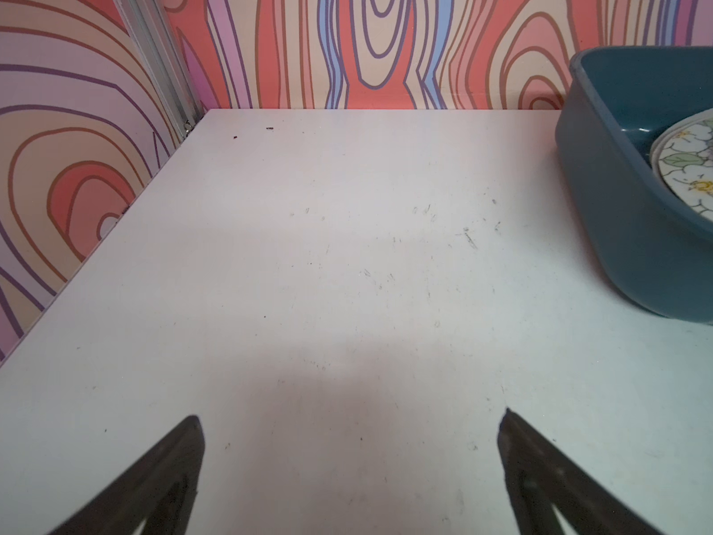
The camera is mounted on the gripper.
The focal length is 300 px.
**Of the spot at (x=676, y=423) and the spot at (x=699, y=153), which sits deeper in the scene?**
The spot at (x=699, y=153).

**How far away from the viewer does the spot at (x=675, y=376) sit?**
0.171 m.

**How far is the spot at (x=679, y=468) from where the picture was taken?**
0.146 m.

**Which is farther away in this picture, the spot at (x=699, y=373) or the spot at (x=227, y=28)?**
The spot at (x=227, y=28).

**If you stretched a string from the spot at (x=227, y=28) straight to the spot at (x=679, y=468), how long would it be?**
0.517 m.

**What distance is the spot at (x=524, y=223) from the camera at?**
0.245 m.

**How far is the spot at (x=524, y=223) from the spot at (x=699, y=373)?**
0.127 m.

